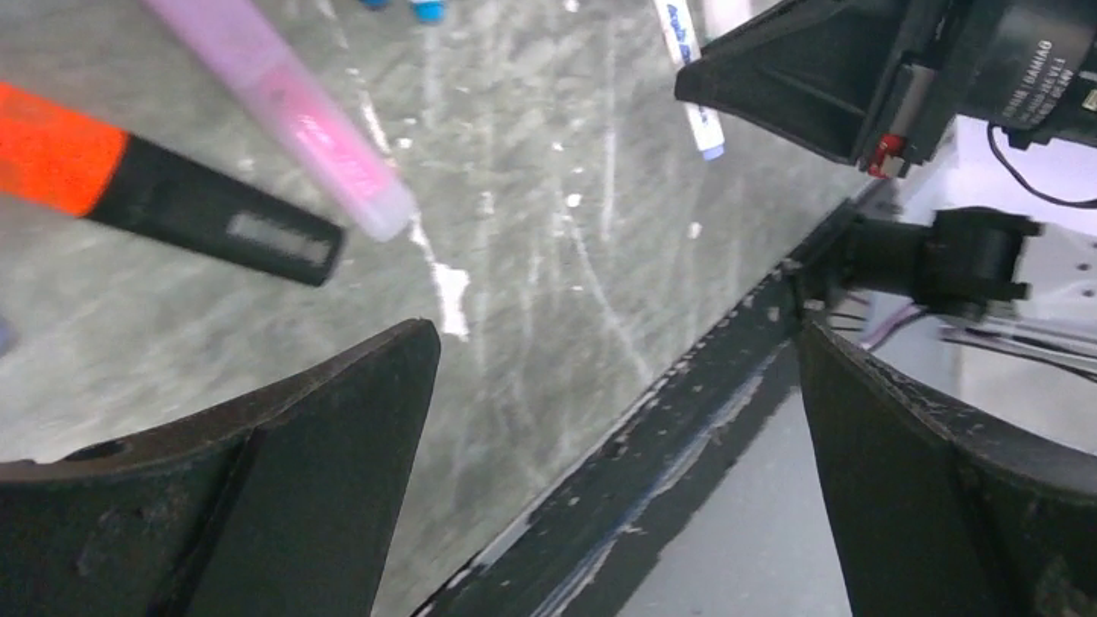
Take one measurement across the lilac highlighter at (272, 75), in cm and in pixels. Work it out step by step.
Real size: about 2.2 cm
Edge pixels: (243, 103), (294, 55)
Apparent size = sqrt((294 - 243)^2 + (103 - 55)^2) = 70 px
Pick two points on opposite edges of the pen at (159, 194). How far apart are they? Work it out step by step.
Real size: about 2.5 cm
Edge pixels: (143, 234), (176, 154)
Apparent size = sqrt((176 - 143)^2 + (234 - 154)^2) = 87 px
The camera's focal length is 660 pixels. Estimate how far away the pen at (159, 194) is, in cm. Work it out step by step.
Distance = focal length * real size / apparent size = 660 * 2.5 / 87 = 19.0 cm
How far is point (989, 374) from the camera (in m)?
0.931
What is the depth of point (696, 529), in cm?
46.2
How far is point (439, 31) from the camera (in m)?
0.267
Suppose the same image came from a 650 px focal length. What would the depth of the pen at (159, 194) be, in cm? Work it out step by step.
Distance = focal length * real size / apparent size = 650 * 2.5 / 87 = 18.7 cm
